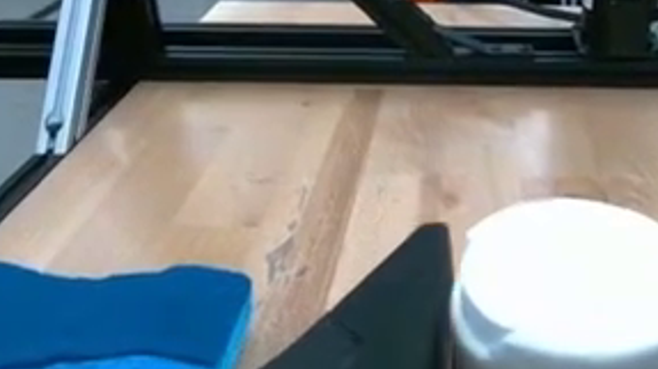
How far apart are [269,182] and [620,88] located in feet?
0.866

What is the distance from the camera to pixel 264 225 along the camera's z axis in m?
0.410

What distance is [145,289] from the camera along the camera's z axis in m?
0.320

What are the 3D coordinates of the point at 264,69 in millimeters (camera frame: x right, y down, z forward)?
(-44, -85, 562)

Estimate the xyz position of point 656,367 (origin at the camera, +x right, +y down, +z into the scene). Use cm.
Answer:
(3.2, 1.8, 6.9)

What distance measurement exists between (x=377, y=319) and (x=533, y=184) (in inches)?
14.13

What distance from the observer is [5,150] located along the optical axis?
2338 mm

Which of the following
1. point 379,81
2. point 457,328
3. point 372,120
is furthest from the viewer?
point 379,81

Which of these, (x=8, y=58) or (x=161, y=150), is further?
(x=8, y=58)

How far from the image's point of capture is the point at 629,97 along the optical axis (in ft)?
1.641

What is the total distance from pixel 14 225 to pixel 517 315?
1.312ft

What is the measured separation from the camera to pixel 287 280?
1.209 ft

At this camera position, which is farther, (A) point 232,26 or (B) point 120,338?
(A) point 232,26

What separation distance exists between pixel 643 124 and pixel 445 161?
0.462 feet

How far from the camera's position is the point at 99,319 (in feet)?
0.997

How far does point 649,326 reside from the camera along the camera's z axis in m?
0.070

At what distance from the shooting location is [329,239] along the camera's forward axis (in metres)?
0.394

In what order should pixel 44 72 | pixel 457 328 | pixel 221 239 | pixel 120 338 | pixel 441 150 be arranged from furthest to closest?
1. pixel 44 72
2. pixel 441 150
3. pixel 221 239
4. pixel 120 338
5. pixel 457 328

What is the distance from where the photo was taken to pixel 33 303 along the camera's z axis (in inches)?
12.23

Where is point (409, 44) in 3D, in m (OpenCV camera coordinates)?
(0.059, -0.102, 0.534)

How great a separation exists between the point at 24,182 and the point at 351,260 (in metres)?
0.210

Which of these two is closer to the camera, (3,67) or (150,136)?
(150,136)
